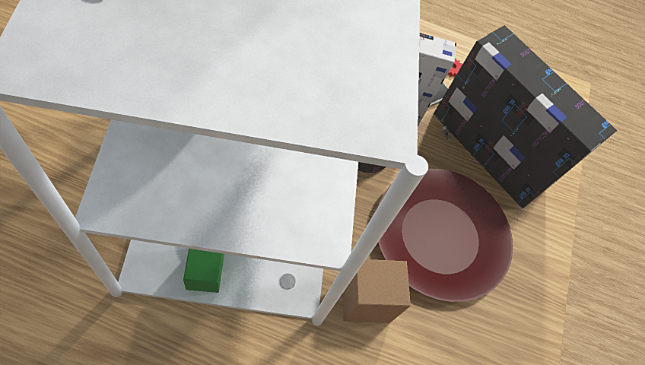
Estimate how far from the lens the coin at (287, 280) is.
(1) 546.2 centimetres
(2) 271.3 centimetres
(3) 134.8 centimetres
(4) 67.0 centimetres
4
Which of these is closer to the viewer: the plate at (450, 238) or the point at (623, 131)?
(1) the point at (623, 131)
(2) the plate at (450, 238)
2
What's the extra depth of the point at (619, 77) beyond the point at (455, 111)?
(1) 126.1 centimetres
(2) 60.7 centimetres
1
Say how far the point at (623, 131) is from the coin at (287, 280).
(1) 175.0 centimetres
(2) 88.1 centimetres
1
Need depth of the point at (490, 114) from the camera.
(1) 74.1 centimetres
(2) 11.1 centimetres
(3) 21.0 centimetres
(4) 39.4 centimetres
1
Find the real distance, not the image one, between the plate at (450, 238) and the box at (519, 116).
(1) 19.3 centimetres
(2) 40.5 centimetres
1
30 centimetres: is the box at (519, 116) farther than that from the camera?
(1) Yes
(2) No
1
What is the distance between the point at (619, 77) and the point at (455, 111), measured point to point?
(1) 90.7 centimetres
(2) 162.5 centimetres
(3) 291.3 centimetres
2
